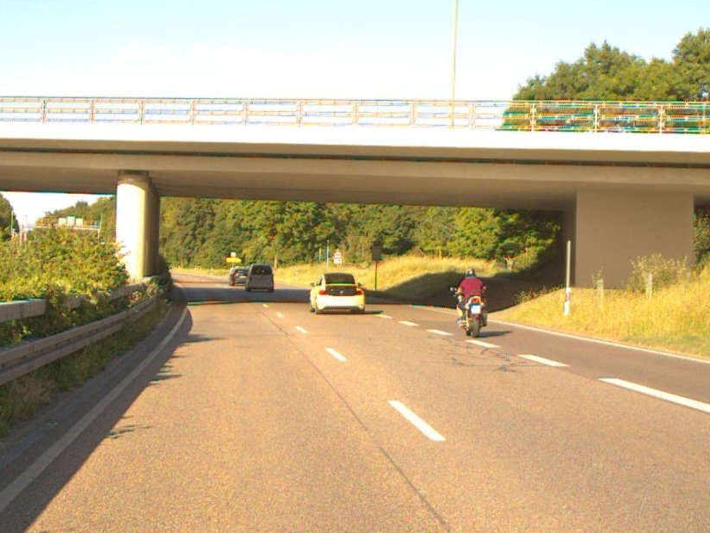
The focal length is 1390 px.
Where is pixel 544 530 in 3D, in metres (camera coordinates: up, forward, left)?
(-1.50, 8.31, -1.12)

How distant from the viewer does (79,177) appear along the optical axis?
67716 millimetres

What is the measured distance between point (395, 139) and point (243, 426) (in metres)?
37.2

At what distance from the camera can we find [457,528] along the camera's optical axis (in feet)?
27.4

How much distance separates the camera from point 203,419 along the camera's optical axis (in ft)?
47.2

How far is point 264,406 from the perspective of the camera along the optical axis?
52.2 feet

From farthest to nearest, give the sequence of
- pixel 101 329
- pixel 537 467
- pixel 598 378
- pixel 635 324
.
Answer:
pixel 635 324 → pixel 101 329 → pixel 598 378 → pixel 537 467

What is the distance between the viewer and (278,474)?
1056 centimetres

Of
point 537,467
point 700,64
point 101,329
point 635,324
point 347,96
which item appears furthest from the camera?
point 700,64

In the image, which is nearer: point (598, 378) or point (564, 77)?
point (598, 378)

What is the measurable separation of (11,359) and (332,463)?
4.19 metres

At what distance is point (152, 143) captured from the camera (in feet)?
180

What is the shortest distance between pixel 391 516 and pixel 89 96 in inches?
1874

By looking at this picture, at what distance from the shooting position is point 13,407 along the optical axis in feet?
43.5

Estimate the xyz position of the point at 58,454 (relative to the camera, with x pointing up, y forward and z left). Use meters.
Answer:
(-1.50, 11.54, 2.48)

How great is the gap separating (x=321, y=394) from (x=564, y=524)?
29.4 feet

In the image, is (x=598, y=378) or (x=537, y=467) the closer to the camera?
(x=537, y=467)

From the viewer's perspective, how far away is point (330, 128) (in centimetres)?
5126

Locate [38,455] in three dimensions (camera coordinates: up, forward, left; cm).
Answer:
(-150, 1150, 265)

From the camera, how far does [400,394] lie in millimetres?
17681

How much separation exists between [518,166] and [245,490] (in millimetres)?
42950

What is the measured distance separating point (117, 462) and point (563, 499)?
366cm
